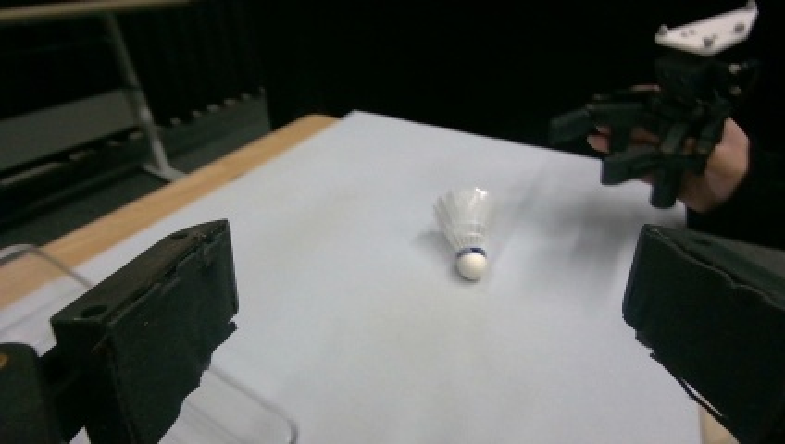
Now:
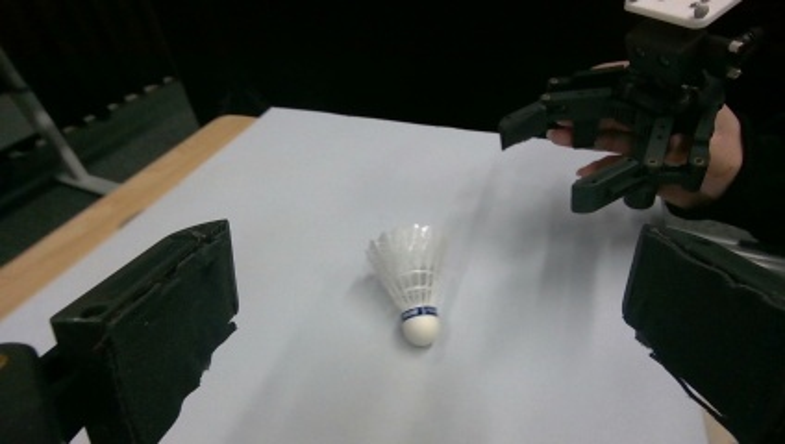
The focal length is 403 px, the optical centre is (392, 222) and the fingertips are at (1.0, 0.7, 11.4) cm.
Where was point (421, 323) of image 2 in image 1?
[473, 259]
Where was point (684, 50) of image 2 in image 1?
[696, 71]
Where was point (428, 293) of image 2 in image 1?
[480, 240]
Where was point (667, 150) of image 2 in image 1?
[680, 145]
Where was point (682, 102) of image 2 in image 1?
[696, 113]
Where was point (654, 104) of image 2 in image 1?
[673, 113]
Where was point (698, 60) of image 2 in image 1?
[709, 81]
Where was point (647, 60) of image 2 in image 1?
[670, 80]
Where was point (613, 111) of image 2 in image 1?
[642, 120]
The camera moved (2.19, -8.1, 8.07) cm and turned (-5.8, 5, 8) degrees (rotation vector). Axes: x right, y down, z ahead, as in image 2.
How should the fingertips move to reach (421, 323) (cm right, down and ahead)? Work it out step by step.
In image 1: (473, 259)
Lens distortion: small
With the camera's turn undone = (473, 259) rotated by (5.8, -5, -8) degrees = (438, 209)
Parallax in y = 209 − 323 = -114 px
Pixels from centre = 209 − 222 = -13 px
Depth = (focal length × move down − pixels from centre × move ahead) / parallax = (403 × (-8.1) − (-13) × 8.07) / (-114) = (-3264.3 − (-104.91)) / (-114) = -3159.39 / (-114) = 27.7 cm
Right of the camera = (x − centre x) × depth / focal length = (421 − 392) × 27.7 / 403 = 2.0 cm
Down from the camera = (y − centre y) × depth / focal length = (323 − 222) × 27.7 / 403 = 6.9 cm
Offset = (right, down, depth) − fingertips = (2.0, 6.9, 27.7) − (1.0, 0.7, 11.4) = (1.0, 6.2, 16.3) cm
Would the fingertips close on that exact spot? no
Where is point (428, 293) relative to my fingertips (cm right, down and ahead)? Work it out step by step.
In image 1: (480, 240)
Lens distortion: small
With the camera's turn undone = (480, 240) rotated by (5.8, -5, -8) degrees = (443, 189)
Parallax in y = 189 − 293 = -104 px
Pixels from centre = 189 − 222 = -33 px
Depth = (focal length × move down − pixels from centre × move ahead) / parallax = (403 × (-8.1) − (-33) × 8.07) / (-104) = (-3264.3 − (-266.31)) / (-104) = -2997.99 / (-104) = 28.8 cm
Right of the camera = (x − centre x) × depth / focal length = (428 − 392) × 28.8 / 403 = 2.6 cm
Down from the camera = (y − centre y) × depth / focal length = (293 − 222) × 28.8 / 403 = 5.1 cm
Offset = (right, down, depth) − fingertips = (2.6, 5.1, 28.8) − (1.0, 0.7, 11.4) = (1.6, 4.4, 17.4) cm
Would the fingertips close on that exact spot? no
